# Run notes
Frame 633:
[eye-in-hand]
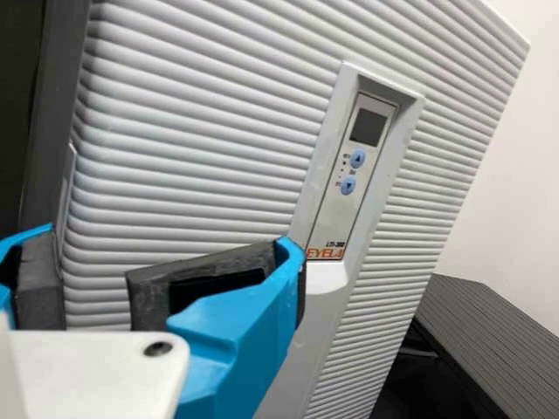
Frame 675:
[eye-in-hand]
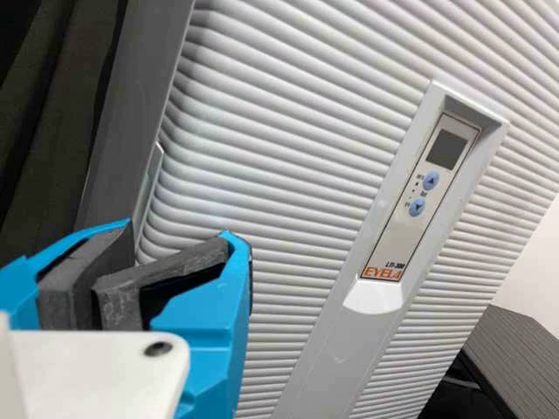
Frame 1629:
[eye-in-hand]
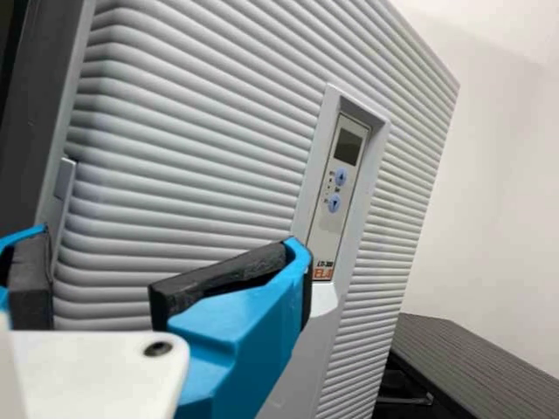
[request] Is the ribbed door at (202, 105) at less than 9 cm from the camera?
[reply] no
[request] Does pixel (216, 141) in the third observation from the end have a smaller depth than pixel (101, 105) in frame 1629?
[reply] no
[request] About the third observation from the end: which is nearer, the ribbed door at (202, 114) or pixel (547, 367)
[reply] the ribbed door at (202, 114)
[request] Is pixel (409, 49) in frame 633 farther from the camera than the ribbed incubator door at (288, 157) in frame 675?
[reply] yes
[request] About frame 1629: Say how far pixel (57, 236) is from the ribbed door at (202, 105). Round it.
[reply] 9 cm
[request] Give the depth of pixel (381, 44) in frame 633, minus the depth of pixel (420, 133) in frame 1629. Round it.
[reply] -10 cm
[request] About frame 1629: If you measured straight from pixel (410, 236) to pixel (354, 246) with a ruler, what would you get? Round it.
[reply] 8 cm
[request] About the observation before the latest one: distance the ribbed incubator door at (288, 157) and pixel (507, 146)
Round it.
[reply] 16 cm
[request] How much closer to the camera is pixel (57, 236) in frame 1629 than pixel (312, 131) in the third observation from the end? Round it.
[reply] 5 cm
